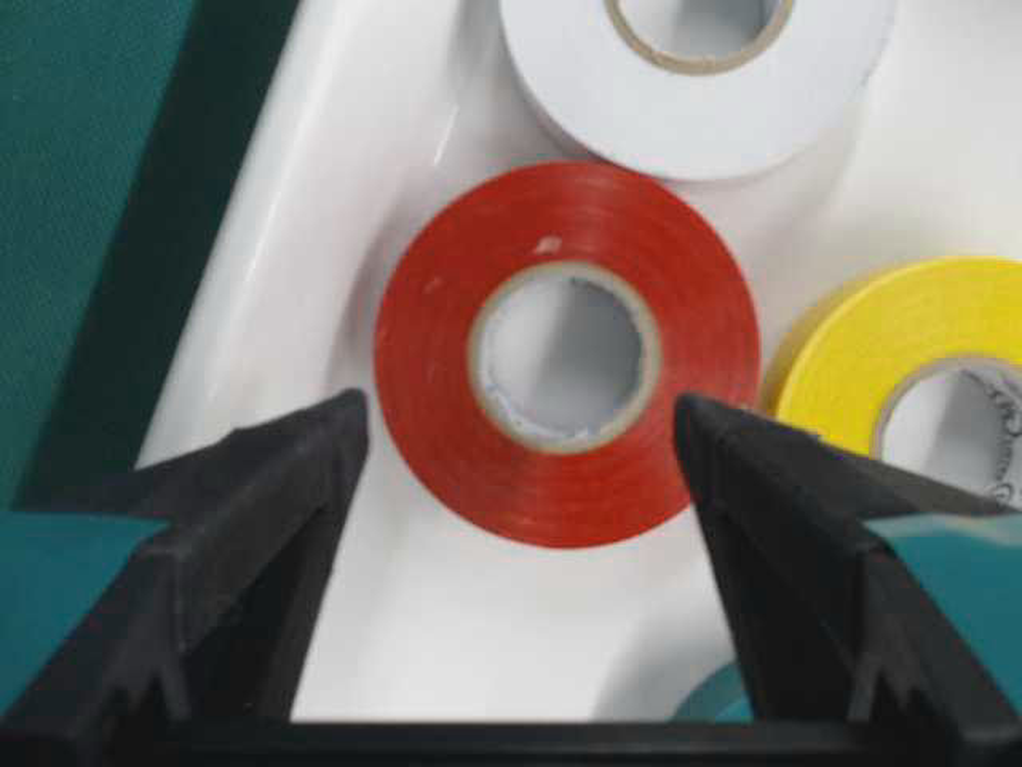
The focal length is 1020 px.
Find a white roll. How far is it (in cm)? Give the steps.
Location: (697, 119)
Endpoints: (526, 90), (859, 90)
Span in the image = 859 − 526 = 333 px
Real span ≈ 6.3 cm
Distance = focal length × real span ÷ span in the image = 1020 × 6.3 ÷ 333 = 19.3 cm
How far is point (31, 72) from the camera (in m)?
0.215
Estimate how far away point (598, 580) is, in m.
0.216
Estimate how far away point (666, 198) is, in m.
0.192
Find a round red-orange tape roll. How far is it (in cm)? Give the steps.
Location: (580, 222)
Endpoints: (460, 513), (667, 190)
Span in the image = √((667 − 460)² + (513 − 190)²) = 384 px
Real span ≈ 7.4 cm
Distance = focal length × real span ÷ span in the image = 1020 × 7.4 ÷ 384 = 19.7 cm
